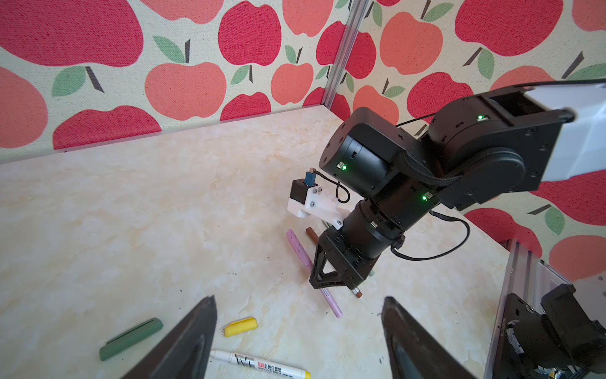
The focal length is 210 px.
the loose yellow cap at (x=240, y=327) camera range: 27.9 cm
Distance (the green cap at (x=131, y=337), the loose yellow cap at (x=240, y=327)): 12.2 cm
farther from viewpoint the uncapped white-and-yellow pen at (x=261, y=362) vs the spot at (x=86, y=100): the spot at (x=86, y=100)
further back: the green cap at (x=131, y=337) or the spot at (x=502, y=117): the green cap at (x=131, y=337)
the uncapped white-and-yellow pen at (x=261, y=362)–the spot at (x=307, y=240) distance: 19.0 cm
